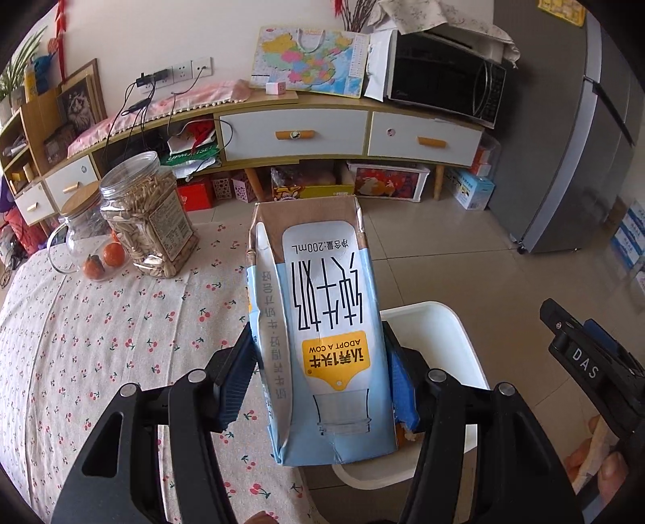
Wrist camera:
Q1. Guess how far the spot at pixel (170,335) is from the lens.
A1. approximately 9.3 inches

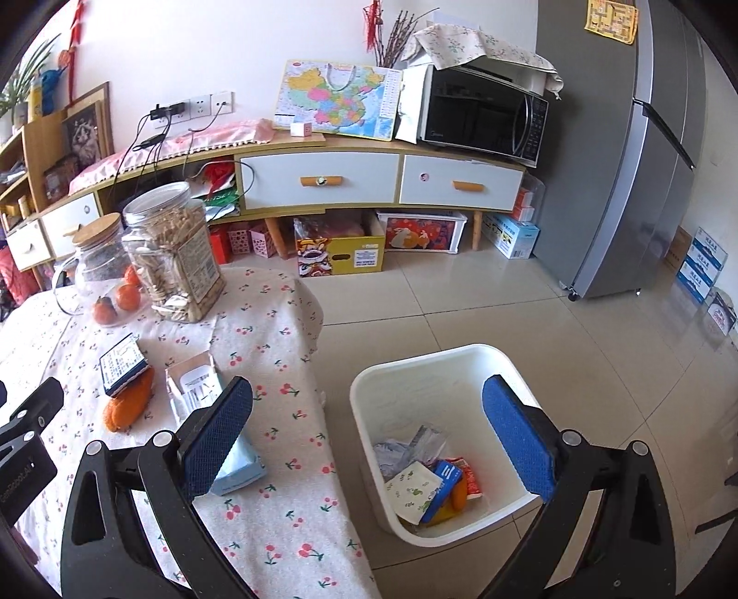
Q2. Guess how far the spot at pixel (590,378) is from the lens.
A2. approximately 24.9 inches

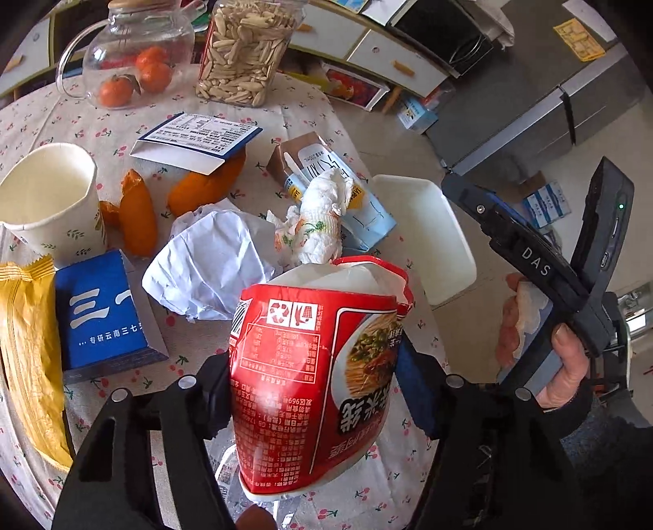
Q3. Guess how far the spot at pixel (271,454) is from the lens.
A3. approximately 2.7 inches

